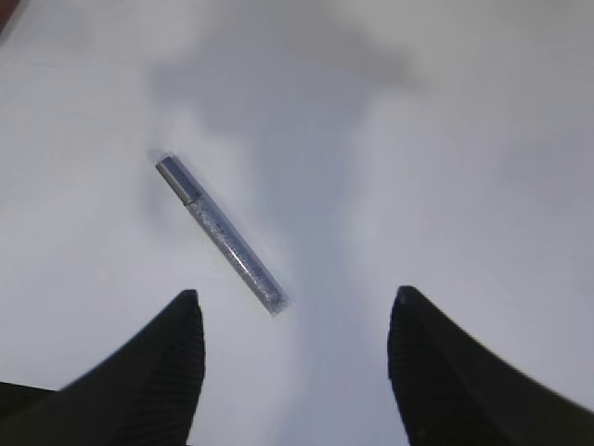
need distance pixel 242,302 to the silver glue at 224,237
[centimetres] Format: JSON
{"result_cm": 5.1}

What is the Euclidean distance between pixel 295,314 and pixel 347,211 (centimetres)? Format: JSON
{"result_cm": 8.3}

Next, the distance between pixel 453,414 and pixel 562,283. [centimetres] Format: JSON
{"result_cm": 32.4}

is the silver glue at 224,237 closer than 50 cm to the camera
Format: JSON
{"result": true}

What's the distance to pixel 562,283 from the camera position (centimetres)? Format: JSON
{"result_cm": 35.1}

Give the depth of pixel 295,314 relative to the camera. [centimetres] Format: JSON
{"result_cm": 32.7}

